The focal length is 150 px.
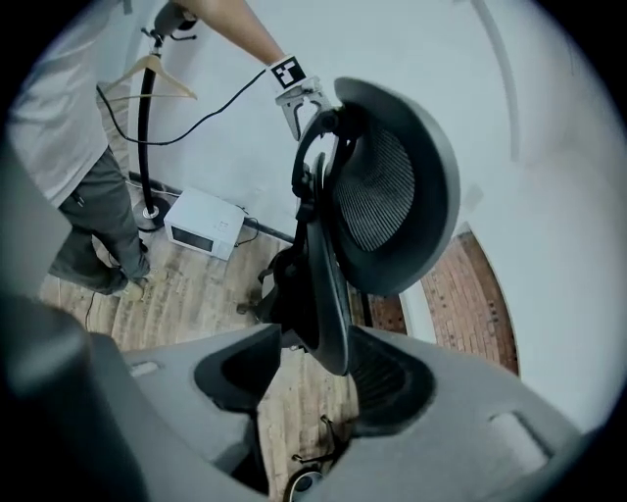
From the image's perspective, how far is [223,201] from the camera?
0.943 metres

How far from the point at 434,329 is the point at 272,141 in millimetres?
2043

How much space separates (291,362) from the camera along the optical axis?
1006mm

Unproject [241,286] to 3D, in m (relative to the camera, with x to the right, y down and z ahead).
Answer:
(-0.559, 0.278, 1.047)

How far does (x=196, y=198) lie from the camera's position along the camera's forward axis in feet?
2.674

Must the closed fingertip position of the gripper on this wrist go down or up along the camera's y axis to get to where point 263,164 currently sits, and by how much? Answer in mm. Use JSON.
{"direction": "up", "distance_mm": 599}

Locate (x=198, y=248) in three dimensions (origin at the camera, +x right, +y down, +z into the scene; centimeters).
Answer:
(-83.3, -1.3, 90.2)

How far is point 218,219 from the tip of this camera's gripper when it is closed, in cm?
101.9

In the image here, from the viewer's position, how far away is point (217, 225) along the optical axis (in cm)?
85.1

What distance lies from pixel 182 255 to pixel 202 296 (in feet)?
1.084

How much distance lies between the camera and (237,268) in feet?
3.572

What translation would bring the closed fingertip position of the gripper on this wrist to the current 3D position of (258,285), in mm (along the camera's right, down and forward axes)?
(-451, 233, 1030)

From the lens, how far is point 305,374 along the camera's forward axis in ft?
3.346

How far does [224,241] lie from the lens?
0.841 metres

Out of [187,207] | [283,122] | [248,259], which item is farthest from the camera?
[248,259]

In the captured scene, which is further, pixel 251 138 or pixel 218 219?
pixel 218 219

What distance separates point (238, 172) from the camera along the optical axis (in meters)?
0.850

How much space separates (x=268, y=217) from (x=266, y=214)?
0.037 metres

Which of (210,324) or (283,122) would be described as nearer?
(283,122)

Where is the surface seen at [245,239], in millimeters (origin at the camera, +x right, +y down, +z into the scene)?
(-609, -94, 1229)

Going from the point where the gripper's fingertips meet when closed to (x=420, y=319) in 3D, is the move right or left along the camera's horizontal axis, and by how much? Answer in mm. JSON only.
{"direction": "right", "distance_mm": 863}

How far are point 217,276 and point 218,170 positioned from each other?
745 millimetres

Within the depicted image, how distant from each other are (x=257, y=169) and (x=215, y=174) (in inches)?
11.94

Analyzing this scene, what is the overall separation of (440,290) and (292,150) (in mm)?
1777

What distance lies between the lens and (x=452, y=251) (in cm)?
122.3

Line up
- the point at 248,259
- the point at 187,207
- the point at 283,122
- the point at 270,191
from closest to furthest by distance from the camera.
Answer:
the point at 283,122, the point at 187,207, the point at 270,191, the point at 248,259

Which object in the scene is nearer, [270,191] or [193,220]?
[193,220]
